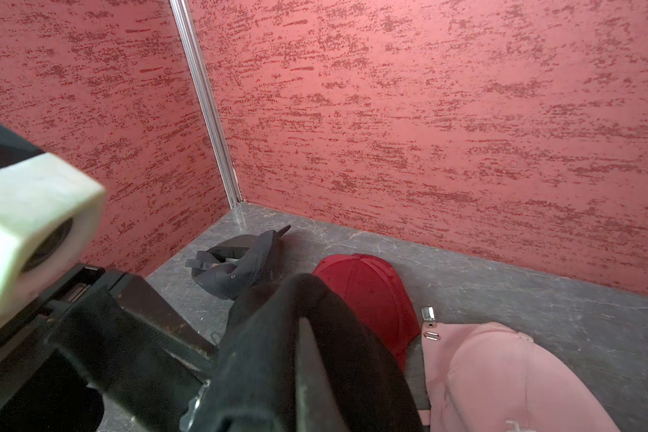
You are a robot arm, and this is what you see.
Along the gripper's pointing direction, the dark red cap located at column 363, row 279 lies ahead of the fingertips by 26.4 centimetres.
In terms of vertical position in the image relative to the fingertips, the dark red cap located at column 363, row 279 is further up.
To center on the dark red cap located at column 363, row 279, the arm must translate right.
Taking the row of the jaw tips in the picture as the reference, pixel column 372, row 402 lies below it.
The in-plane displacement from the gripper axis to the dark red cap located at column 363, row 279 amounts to 11.1 centimetres to the right and 23.9 centimetres down.
